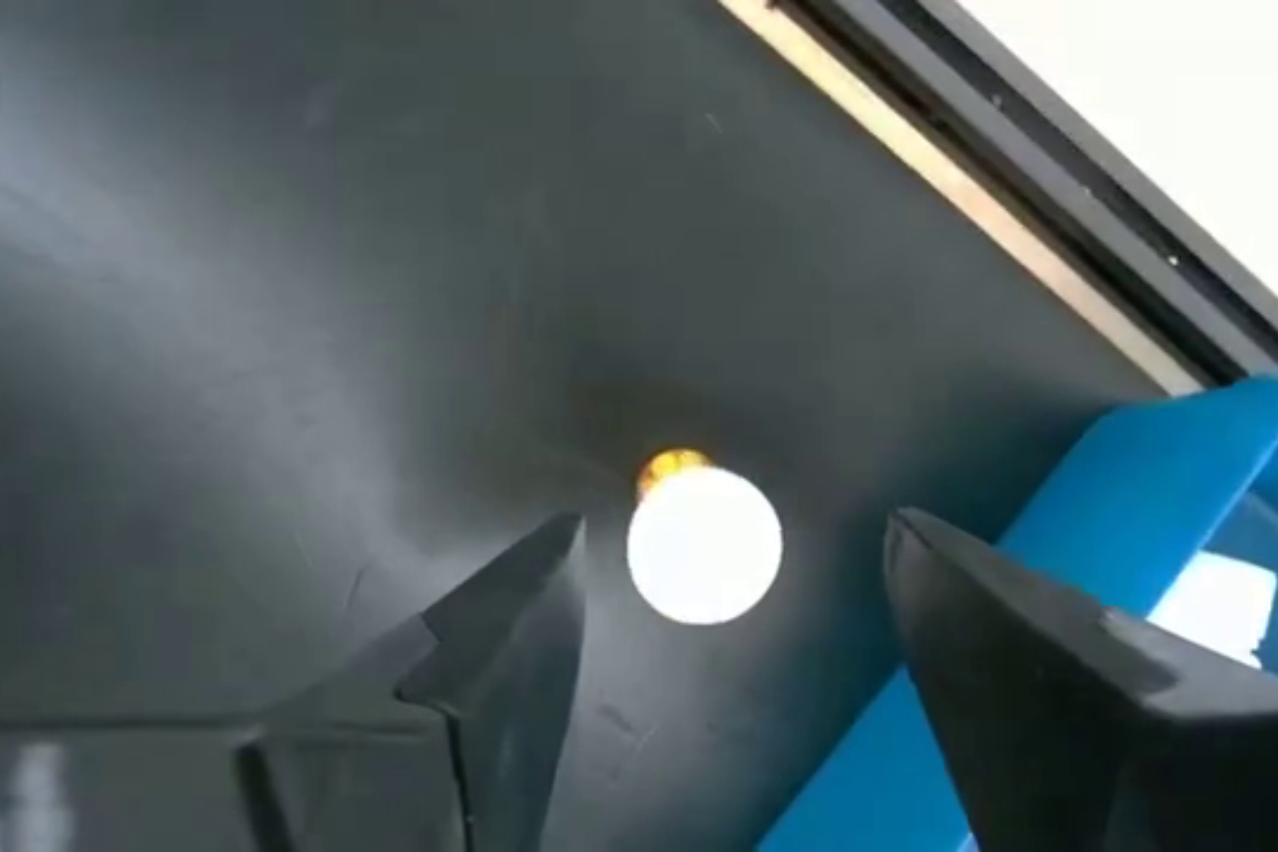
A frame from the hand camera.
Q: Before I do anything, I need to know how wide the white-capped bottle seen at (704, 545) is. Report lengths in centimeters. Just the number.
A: 2.7
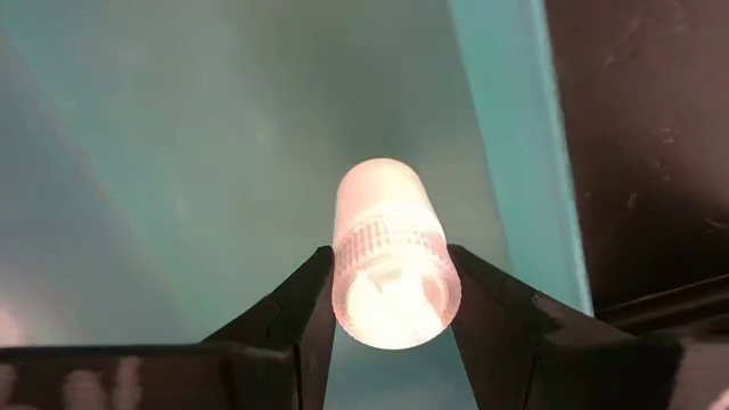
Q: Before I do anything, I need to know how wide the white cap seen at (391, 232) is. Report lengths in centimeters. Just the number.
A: 3.0
